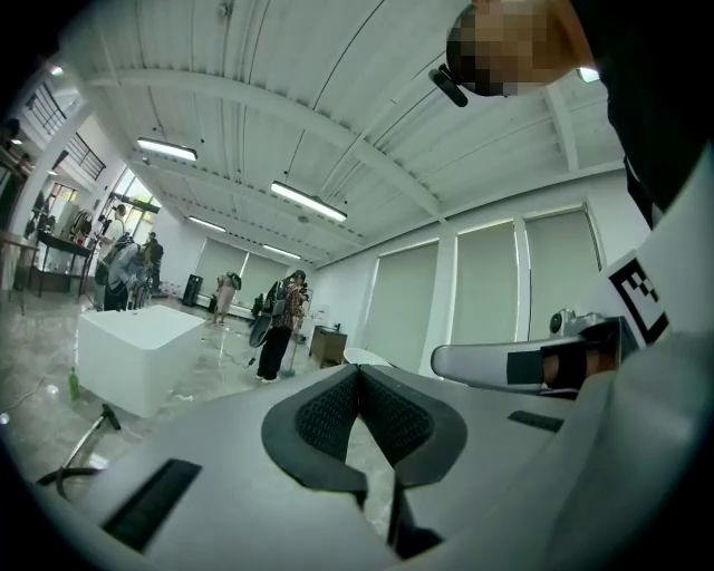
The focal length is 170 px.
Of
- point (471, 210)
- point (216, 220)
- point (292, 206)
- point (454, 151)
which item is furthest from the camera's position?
point (216, 220)

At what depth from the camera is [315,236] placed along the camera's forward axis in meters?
4.345

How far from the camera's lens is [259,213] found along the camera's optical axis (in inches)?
138.35

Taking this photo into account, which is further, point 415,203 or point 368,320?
point 368,320

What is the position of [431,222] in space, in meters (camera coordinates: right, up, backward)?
(1.147, 0.958, -2.417)

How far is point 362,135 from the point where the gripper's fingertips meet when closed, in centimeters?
183.9

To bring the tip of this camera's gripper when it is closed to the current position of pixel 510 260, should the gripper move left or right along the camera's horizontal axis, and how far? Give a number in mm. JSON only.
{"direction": "right", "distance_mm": 1745}

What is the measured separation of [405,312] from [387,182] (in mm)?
1962

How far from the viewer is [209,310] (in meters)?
4.531

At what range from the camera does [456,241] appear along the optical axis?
2.177 meters

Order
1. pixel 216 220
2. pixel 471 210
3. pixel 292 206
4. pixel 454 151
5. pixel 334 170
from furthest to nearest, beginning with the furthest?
pixel 216 220, pixel 292 206, pixel 471 210, pixel 334 170, pixel 454 151

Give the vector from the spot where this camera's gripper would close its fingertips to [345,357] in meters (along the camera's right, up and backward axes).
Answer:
(-0.169, -0.930, -2.033)

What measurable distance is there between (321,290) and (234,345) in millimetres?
3042

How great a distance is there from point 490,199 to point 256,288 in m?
5.882

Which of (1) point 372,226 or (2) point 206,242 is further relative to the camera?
(2) point 206,242

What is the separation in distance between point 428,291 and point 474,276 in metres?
0.689

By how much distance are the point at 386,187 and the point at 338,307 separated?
2983 millimetres

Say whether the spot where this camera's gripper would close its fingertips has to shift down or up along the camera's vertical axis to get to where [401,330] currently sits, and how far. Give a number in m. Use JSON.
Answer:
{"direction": "down", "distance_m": 0.692}

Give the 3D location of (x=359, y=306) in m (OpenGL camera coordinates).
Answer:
(0.051, -0.469, -3.523)

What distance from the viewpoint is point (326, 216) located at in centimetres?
323.3

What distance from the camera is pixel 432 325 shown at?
206.9 cm

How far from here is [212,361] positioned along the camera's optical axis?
1.846 m

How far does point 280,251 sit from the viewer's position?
4.734 metres

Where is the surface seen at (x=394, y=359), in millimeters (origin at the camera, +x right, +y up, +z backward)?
(587, -1204, -2512)

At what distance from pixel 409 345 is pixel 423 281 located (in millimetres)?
991

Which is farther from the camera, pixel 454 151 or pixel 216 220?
pixel 216 220

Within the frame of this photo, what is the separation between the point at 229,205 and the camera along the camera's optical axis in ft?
10.755
